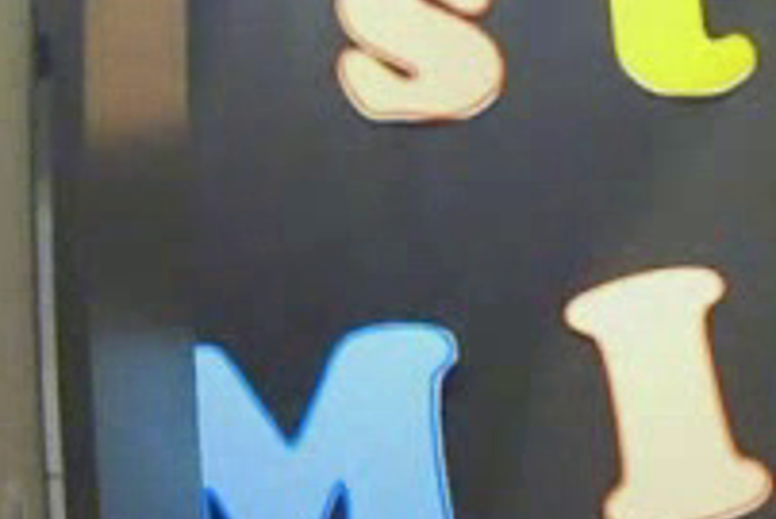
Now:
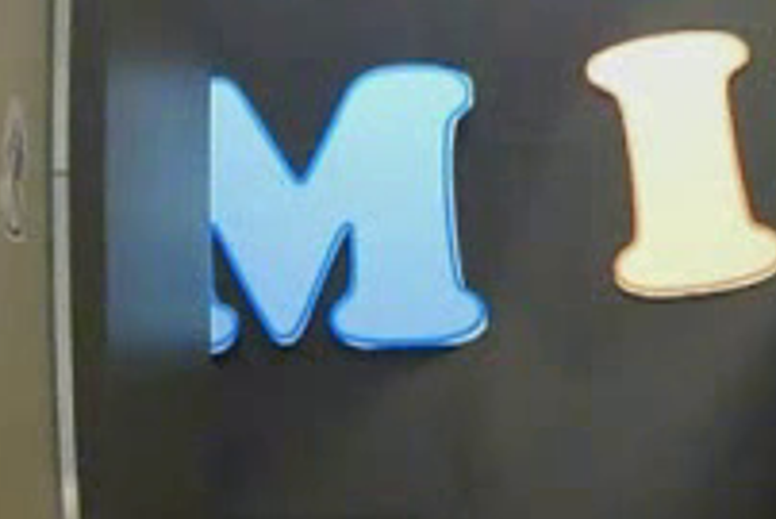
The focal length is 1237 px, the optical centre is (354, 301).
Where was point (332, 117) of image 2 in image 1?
[319, 379]
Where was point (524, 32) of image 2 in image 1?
[502, 280]
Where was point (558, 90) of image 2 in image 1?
[540, 337]
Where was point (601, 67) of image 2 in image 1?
[580, 311]
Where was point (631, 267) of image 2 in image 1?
[621, 508]
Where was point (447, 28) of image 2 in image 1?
[426, 282]
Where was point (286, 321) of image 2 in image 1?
out of view
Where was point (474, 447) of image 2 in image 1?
out of view
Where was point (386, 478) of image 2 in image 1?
out of view
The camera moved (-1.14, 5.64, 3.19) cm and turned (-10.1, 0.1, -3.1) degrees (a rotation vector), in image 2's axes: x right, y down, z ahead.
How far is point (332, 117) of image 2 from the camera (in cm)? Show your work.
Match in image 1: (319, 379)
Lens distortion: too large to triangulate
Depth by eye ~ 106.7 cm
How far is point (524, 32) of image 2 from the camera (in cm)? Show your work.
Match in image 1: (502, 280)
Lens distortion: too large to triangulate
Depth by eye ~ 107.0 cm
